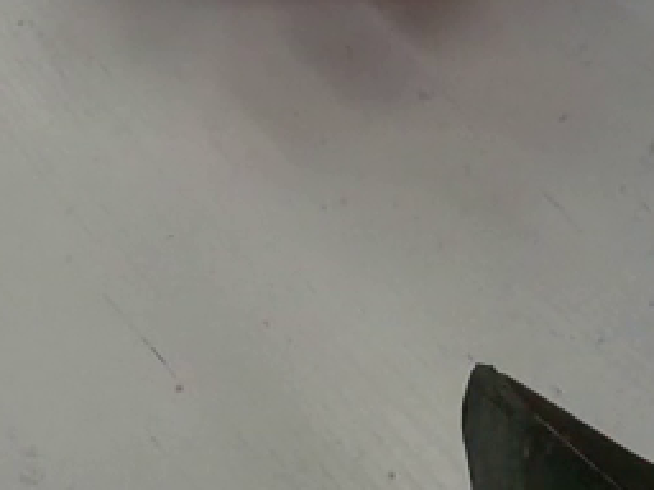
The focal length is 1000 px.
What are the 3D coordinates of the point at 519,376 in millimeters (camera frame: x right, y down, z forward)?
(60, 42, 320)

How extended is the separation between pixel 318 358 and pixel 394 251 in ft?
0.145

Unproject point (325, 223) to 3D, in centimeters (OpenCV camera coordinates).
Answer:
(-0.1, -0.7, 33.9)

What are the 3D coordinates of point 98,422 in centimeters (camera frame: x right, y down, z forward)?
(-7.4, 5.7, 31.7)

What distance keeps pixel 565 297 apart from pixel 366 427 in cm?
7.7

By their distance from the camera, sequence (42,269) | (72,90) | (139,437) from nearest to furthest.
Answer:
(139,437) < (42,269) < (72,90)

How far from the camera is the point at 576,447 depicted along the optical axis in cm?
11.3

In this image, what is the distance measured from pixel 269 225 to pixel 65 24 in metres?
0.112

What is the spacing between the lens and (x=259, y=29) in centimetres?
36.5

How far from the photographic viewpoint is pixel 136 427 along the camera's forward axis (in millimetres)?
316

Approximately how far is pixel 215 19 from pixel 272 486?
0.556 ft

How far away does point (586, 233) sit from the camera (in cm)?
33.6

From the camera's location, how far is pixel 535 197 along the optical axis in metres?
0.340

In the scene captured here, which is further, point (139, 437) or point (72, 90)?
point (72, 90)

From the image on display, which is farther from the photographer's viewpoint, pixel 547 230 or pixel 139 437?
pixel 547 230

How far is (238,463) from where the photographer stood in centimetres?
31.1

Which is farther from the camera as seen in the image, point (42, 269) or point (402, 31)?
point (402, 31)

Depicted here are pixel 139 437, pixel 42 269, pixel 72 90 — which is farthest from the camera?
pixel 72 90

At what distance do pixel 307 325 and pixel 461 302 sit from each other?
50mm

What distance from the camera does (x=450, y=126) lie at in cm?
35.0

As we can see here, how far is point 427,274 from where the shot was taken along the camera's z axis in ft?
1.088

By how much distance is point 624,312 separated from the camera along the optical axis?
326 millimetres

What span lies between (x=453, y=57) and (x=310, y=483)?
15.6cm
